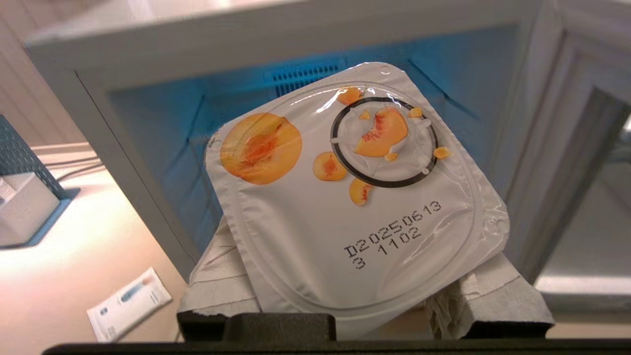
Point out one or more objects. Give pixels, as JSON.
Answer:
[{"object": "cup", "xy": [354, 197]}]

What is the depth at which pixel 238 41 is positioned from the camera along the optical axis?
211 millimetres

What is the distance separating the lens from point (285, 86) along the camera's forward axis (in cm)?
44.6

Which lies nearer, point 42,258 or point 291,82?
point 291,82

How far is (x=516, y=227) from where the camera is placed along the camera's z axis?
287 millimetres

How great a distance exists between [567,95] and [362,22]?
142mm

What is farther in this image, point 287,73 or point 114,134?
point 287,73

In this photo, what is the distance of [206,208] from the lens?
0.383 metres

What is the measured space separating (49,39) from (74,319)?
55.4cm

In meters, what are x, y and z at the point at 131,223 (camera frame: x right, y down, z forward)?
(-0.424, 0.098, 0.734)

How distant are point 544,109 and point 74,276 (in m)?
0.802

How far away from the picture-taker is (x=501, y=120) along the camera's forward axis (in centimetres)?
27.5

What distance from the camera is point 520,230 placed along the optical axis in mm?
283

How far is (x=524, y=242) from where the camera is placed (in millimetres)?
284

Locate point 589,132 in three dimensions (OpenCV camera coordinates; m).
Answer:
(0.175, -0.031, 0.205)

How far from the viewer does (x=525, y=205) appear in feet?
0.882

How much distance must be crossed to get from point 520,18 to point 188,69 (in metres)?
0.234

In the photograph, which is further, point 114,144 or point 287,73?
point 287,73
